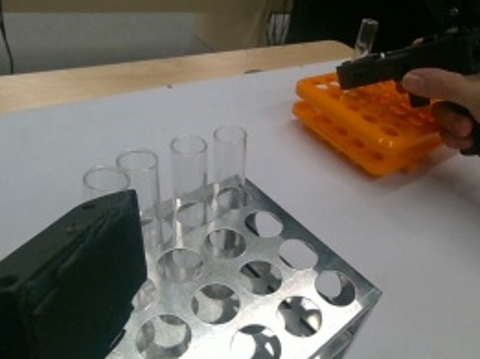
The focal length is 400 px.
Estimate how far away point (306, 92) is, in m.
0.385
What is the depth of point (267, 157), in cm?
36.8
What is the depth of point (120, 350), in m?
0.133
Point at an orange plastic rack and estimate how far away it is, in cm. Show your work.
Location: (365, 118)
Edge pixels: (312, 78), (422, 158)
Span in pixels = √((422 - 312)² + (158 - 78)²) = 136 px
Real span ≈ 13.6 cm
Depth = focal length · real span / span in pixels = 400 · 13.6 / 136 = 40.0 cm
